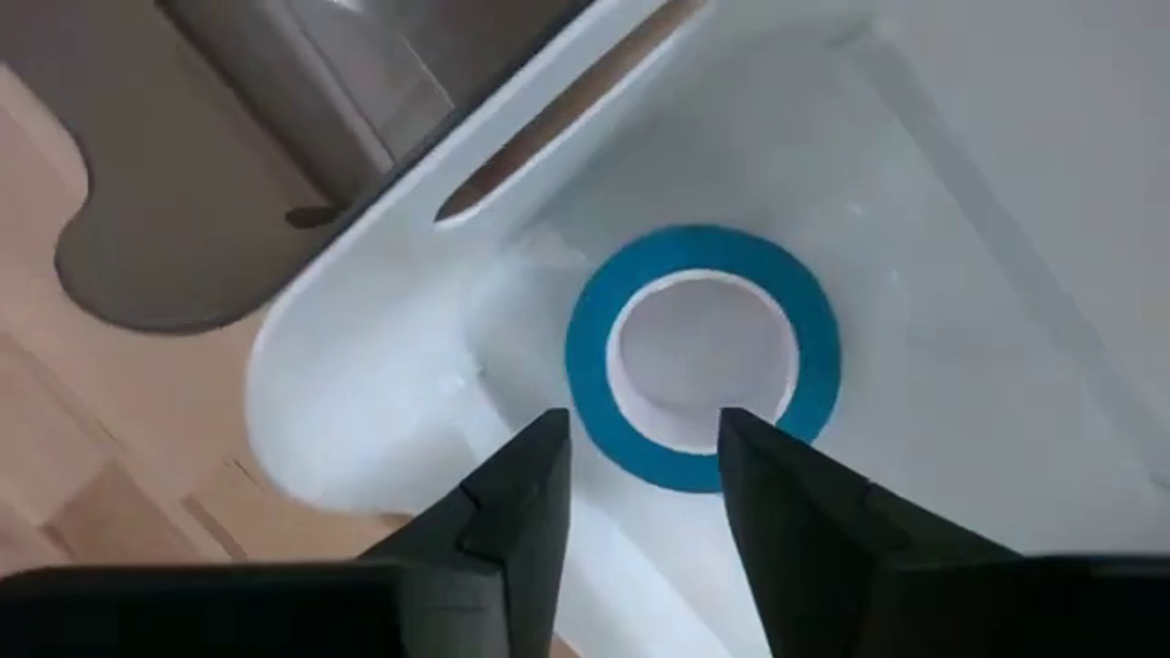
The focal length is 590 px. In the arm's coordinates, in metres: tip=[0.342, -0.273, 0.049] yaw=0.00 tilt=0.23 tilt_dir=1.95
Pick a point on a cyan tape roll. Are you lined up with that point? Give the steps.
Cyan tape roll: at (704, 357)
Spot straight below the gripper: (649, 377)
Error right in the picture ≈ 0.014 m
Error up in the picture ≈ 0.006 m
Picture right, in the arm's axes = (cos(yaw), sin(yaw)) = (cos(0.00), sin(0.00)) = (1.000, 0.000)
Picture up, in the arm's axes = (-sin(yaw), cos(yaw)) = (0.000, 1.000)
Move = error right · picture right + error up · picture up = 0.014 · (1.000, 0.000) + 0.006 · (0.000, 1.000) = (0.014, 0.006) m
Target = tip + move = (0.342, -0.273) + (0.014, 0.006) = (0.356, -0.267) m
Distance to move = √(0.014² + 0.006²) = 0.015 m
Lined up (within 0.02 m)? 0.015 < 0.02, so yes
